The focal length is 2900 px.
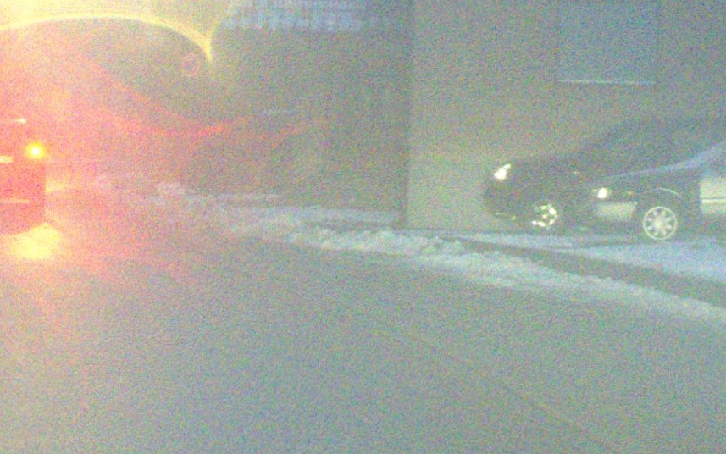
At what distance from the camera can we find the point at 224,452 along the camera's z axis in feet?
44.9

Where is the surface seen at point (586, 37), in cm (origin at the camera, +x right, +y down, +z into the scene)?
(320, -269, 4146)

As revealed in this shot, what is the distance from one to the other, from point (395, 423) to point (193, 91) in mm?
39009

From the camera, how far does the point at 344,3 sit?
4871 cm

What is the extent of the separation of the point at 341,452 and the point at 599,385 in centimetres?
415

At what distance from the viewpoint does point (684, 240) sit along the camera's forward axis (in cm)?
3571

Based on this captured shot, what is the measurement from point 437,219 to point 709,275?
1213 centimetres

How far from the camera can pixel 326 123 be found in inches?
1981

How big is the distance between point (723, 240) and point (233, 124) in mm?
21193

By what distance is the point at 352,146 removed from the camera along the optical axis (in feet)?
165

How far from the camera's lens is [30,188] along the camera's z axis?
4826 cm

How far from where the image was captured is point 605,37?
4140cm

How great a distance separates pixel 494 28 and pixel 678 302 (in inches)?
623

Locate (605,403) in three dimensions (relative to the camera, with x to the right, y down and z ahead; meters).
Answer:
(1.41, 1.02, 16.91)

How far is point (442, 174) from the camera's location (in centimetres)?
4152

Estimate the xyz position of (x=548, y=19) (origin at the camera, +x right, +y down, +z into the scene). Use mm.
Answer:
(2656, -2953, 41499)

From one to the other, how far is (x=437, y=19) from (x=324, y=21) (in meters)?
6.75

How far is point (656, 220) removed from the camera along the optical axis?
35934 millimetres
